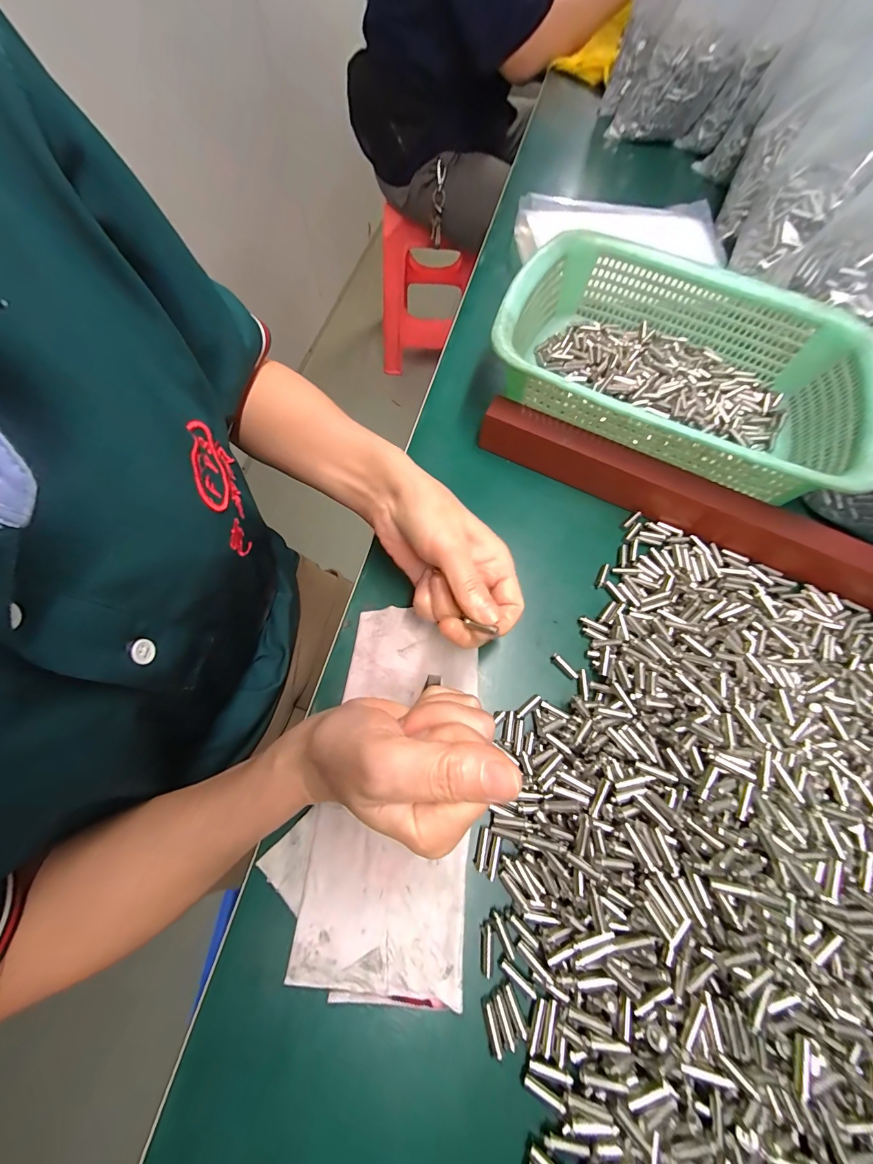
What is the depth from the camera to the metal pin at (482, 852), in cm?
21.8
